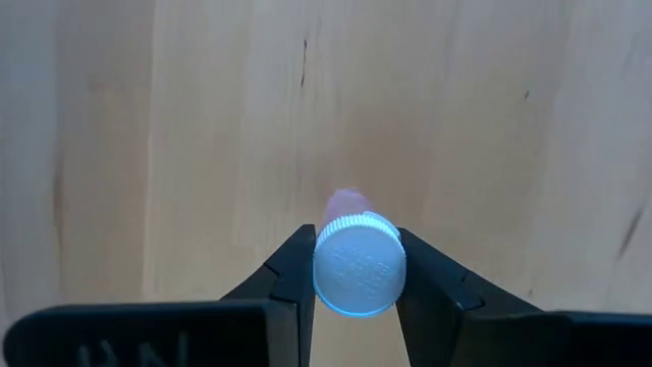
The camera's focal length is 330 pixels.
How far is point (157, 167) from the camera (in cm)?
16.6
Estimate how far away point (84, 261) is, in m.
0.178
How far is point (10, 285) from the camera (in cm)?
18.5
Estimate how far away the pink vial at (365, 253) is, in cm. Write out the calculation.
Physical size ~ 2.3 cm
Endpoints: (314, 253), (404, 253)
Size in the image = 404 - 314 = 90 px
Distance from the camera = focal length * physical size / size in the image = 330 * 2.3 / 90 = 8.4 cm
